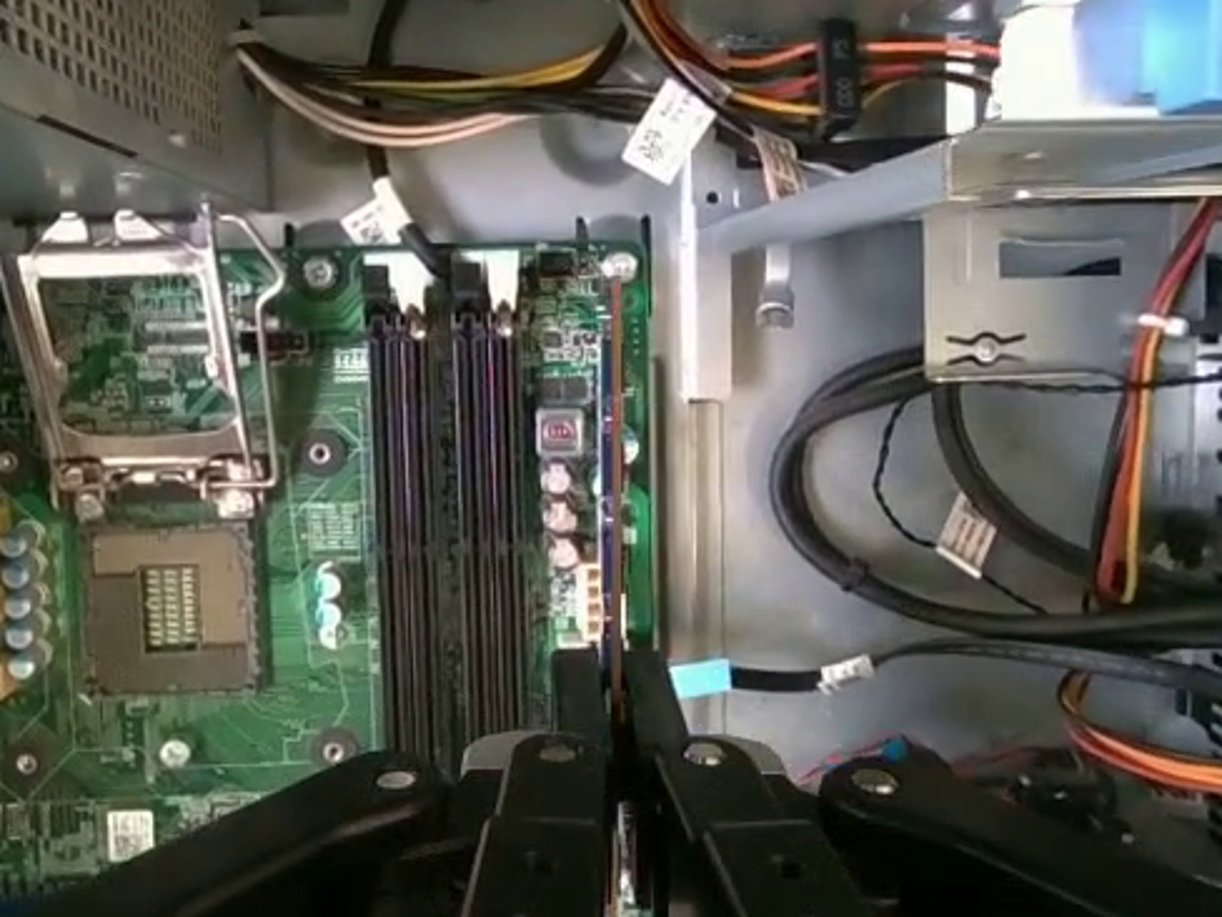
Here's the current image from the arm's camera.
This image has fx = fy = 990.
**Let me know whether the square processor socket at (x=171, y=602) exceeds 0.027 m in width.**
Yes.

**How far is the square processor socket at (x=171, y=602) from where the picture was taken? Tell me briefly.**
About 0.239 m.

**I'd like the distance from the camera to the metal bracket at (x=216, y=462). Tell me briefly.**
Depth: 0.232 m.

